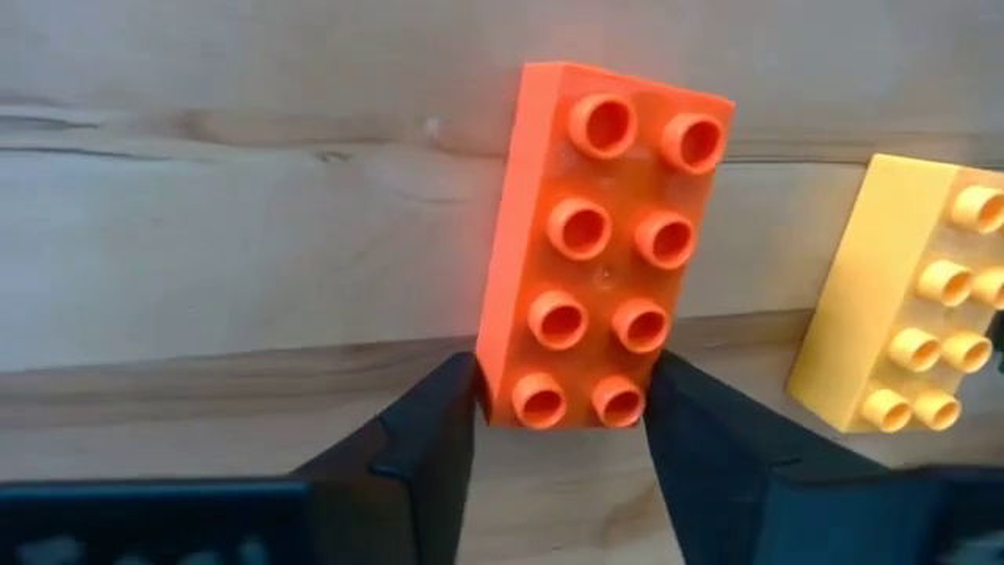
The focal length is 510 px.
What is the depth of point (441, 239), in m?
0.098
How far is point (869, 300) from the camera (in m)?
0.115
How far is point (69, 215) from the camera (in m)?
0.081
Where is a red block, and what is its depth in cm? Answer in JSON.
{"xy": [596, 250], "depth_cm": 8.3}
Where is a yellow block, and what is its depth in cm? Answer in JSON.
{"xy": [901, 298], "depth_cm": 10.9}
